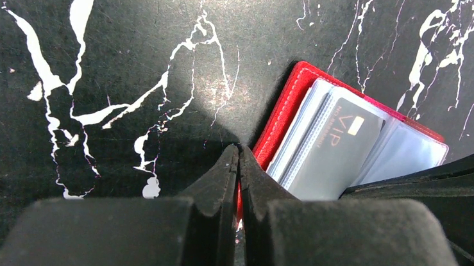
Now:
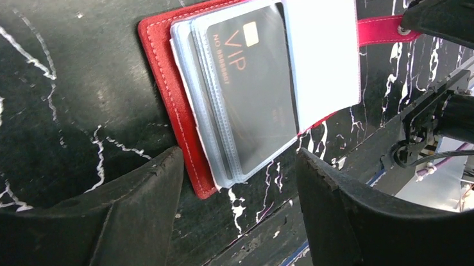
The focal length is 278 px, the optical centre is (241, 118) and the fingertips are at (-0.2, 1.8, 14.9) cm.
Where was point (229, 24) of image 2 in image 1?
[351, 107]
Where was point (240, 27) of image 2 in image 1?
[354, 115]
